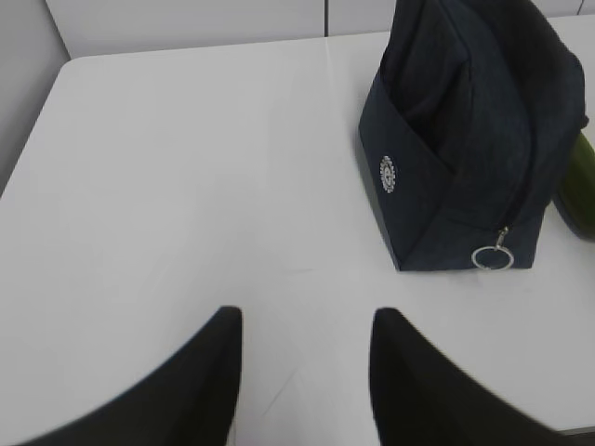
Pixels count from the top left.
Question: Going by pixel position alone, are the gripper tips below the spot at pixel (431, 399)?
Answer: No.

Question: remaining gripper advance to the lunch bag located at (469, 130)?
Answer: Estimated 20.3 centimetres.

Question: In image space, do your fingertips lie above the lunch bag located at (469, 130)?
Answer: No.

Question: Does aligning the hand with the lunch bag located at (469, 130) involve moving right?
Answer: Yes.

